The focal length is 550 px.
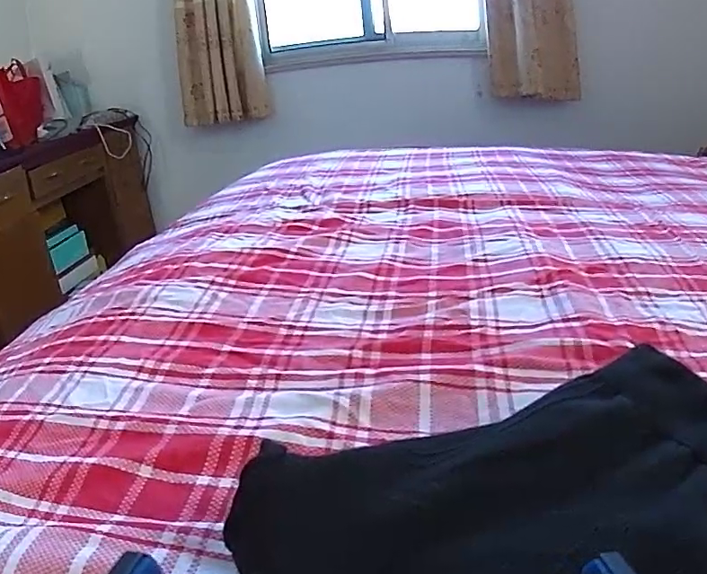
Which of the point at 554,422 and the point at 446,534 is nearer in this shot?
the point at 446,534

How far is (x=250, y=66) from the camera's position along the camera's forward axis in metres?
2.215

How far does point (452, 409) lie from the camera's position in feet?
1.152

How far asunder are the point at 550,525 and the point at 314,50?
2.368m

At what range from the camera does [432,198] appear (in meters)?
0.884

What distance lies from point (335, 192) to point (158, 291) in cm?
51.7

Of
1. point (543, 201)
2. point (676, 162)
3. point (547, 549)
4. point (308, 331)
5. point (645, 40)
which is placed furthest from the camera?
point (645, 40)

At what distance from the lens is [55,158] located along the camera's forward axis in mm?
1845

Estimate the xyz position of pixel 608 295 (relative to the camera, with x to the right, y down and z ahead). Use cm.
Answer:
(25.0, 0.0, 50.3)

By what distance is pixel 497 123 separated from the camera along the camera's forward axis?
7.297 feet

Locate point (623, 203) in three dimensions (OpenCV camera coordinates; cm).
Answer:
(44.3, -15.7, 83.8)

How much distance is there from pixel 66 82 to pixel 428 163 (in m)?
2.000

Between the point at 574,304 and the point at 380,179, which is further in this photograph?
the point at 380,179

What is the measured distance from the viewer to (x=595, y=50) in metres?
2.033

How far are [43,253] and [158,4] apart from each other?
1.298 meters

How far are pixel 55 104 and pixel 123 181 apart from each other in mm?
533

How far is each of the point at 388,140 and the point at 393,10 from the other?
23.94 inches

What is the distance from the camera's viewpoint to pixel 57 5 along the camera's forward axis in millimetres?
2214

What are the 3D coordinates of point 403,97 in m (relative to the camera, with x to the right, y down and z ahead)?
(0.206, -0.819, 2.257)

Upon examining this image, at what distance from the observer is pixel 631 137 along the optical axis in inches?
83.60

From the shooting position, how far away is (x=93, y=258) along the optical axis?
212.9cm

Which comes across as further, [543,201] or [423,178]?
[423,178]

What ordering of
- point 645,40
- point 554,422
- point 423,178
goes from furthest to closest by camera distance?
point 645,40
point 423,178
point 554,422
